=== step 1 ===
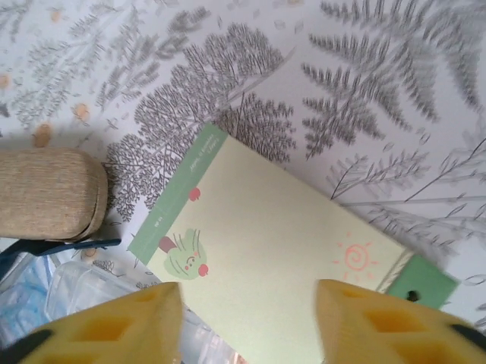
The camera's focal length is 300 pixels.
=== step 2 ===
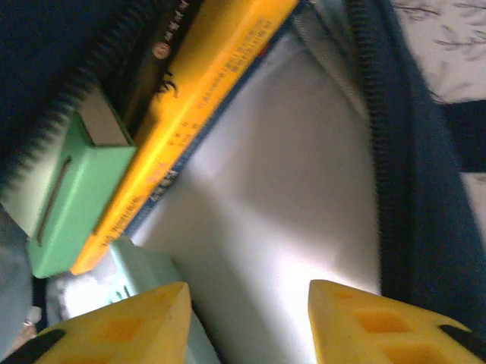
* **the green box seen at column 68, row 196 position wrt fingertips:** left 0.067 meters, then up 0.020 meters, then forward 0.029 meters
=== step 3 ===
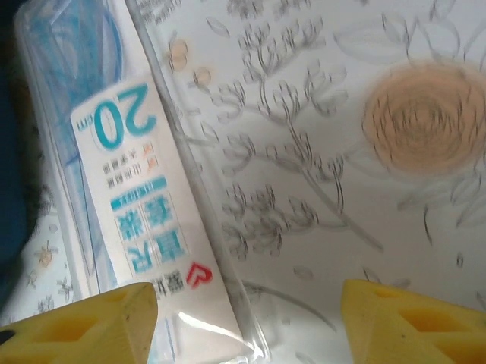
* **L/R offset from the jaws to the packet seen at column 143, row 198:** left 0.048 meters
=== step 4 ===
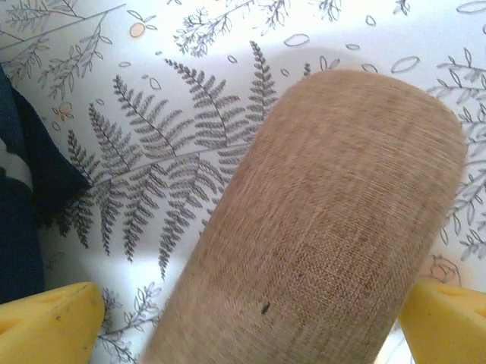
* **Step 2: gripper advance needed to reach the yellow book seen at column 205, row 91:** 0.045 meters
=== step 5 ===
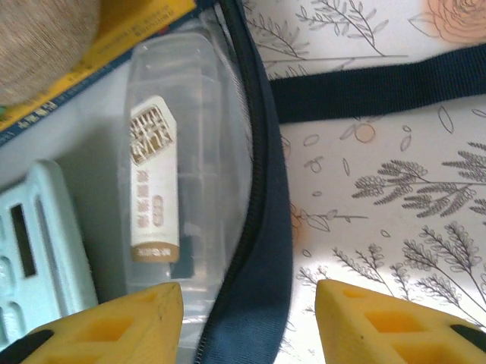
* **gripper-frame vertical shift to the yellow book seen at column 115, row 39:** up 0.074 meters
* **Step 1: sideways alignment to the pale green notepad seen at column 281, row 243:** right 0.017 meters
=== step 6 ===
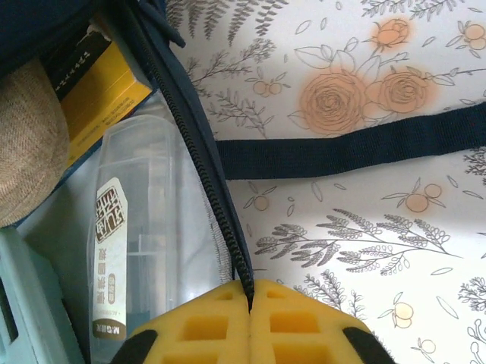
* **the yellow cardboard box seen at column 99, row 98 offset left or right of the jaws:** left 0.084 meters
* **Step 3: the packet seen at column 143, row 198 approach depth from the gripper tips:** 0.053 meters
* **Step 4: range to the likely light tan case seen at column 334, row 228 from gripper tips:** 0.036 meters
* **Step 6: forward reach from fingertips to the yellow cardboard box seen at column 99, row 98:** 0.104 meters
